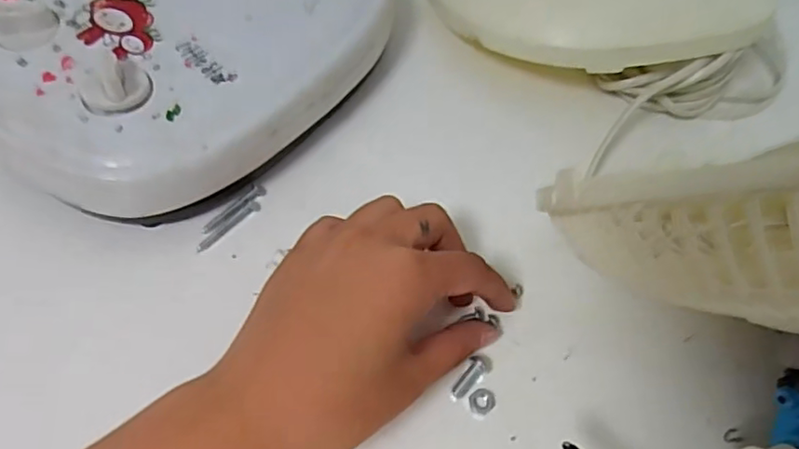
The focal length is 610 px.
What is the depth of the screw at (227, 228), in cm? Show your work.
Edges: (197, 249), (259, 202)
Physical size ≈ 3.8 cm
Size in the image = √((259 - 197)² + (249 - 202)²) = 78 px
Depth = focal length · physical size / size in the image = 610 · 3.8 / 78 = 29.7 cm
